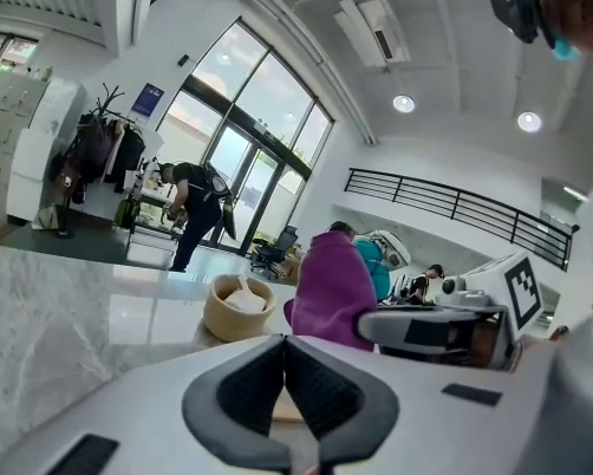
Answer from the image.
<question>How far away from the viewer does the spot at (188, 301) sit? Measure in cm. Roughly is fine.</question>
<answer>Approximately 39 centimeters</answer>
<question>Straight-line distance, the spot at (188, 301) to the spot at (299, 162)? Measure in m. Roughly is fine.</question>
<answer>Approximately 4.45 meters</answer>
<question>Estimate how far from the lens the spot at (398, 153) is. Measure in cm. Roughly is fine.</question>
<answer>Approximately 473 centimeters</answer>
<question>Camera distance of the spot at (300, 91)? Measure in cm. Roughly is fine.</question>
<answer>Approximately 376 centimeters</answer>
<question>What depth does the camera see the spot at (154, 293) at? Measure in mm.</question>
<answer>Approximately 345 millimeters</answer>
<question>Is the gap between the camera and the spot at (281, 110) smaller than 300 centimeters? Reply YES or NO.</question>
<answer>NO</answer>
